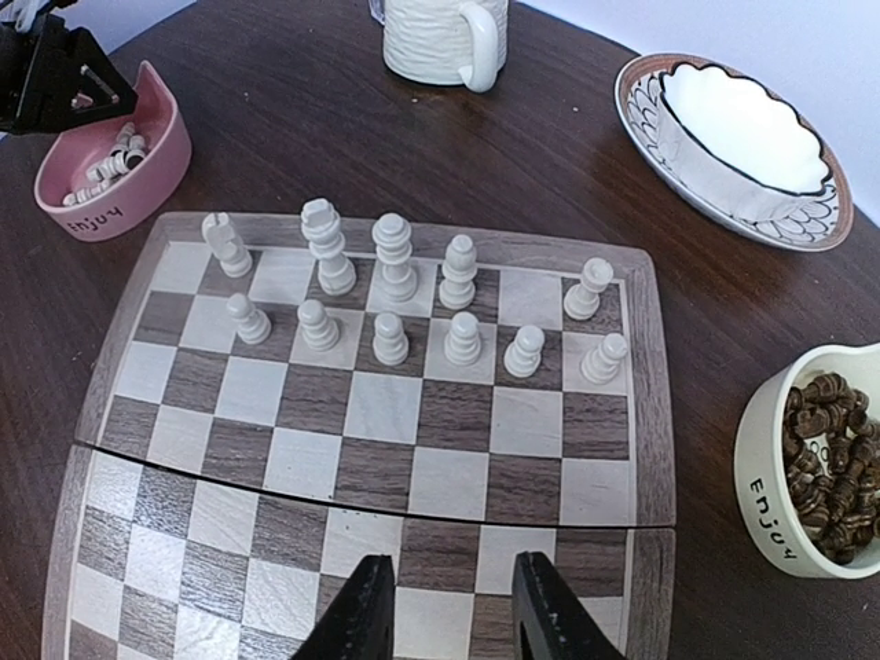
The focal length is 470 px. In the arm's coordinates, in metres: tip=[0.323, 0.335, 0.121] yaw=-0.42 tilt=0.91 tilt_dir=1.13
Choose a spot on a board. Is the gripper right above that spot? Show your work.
Board: pixel (477, 466)
Going straight down, the gripper lands at: (450, 568)
Gap right in the picture ≈ 0.012 m
Gap up in the picture ≈ 0.042 m
Picture right, in the arm's axes = (cos(yaw), sin(yaw)) = (cos(-0.42), sin(-0.42)) = (0.913, -0.408)
Picture up, in the arm's axes = (-sin(yaw), cos(yaw)) = (0.408, 0.913)
Move = gap right * picture right + gap up * picture up = 0.012 * (0.913, -0.408) + 0.042 * (0.408, 0.913) = (0.028, 0.033) m
Goal = tip + move = (0.323, 0.335) + (0.028, 0.033) = (0.351, 0.368) m
Distance to move = sqrt(0.028^2 + 0.033^2) = 0.043 m
Lined up (within 0.02 m)? 0.043 >= 0.02, so no
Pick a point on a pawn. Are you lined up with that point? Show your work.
Pawn: pixel (252, 322)
Going straight down, the gripper lands at: (450, 568)
Gap right in the picture ≈ -0.088 m
Gap up in the picture ≈ 0.101 m
Picture right, in the arm's axes = (cos(yaw), sin(yaw)) = (cos(-0.42), sin(-0.42)) = (0.913, -0.408)
Picture up, in the arm's axes = (-sin(yaw), cos(yaw)) = (0.408, 0.913)
Move = gap right * picture right + gap up * picture up = -0.088 * (0.913, -0.408) + 0.101 * (0.408, 0.913) = (-0.039, 0.128) m
Goal = tip + move = (0.323, 0.335) + (-0.039, 0.128) = (0.284, 0.463) m
Distance to move = sqrt((-0.039)^2 + 0.128^2) = 0.134 m
Lined up (within 0.02 m)? 0.134 >= 0.02, so no
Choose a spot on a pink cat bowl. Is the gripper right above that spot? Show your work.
Pink cat bowl: pixel (139, 193)
Going straight down, the gripper lands at: (450, 568)
Gap right in the picture ≈ -0.201 m
Gap up in the picture ≈ 0.204 m
Picture right, in the arm's axes = (cos(yaw), sin(yaw)) = (cos(-0.42), sin(-0.42)) = (0.913, -0.408)
Picture up, in the arm's axes = (-sin(yaw), cos(yaw)) = (0.408, 0.913)
Move = gap right * picture right + gap up * picture up = -0.201 * (0.913, -0.408) + 0.204 * (0.408, 0.913) = (-0.100, 0.268) m
Goal = tip + move = (0.323, 0.335) + (-0.100, 0.268) = (0.223, 0.603) m
Distance to move = sqrt((-0.100)^2 + 0.268^2) = 0.286 m
Lined up (within 0.02 m)? 0.286 >= 0.02, so no
